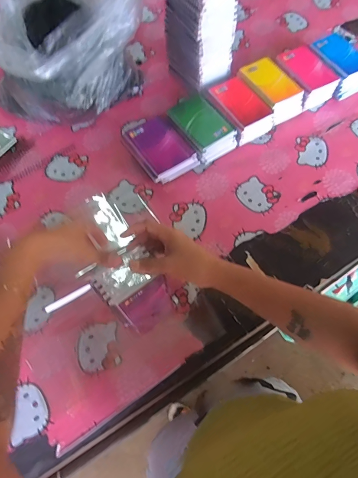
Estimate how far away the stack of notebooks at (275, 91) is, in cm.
76.3
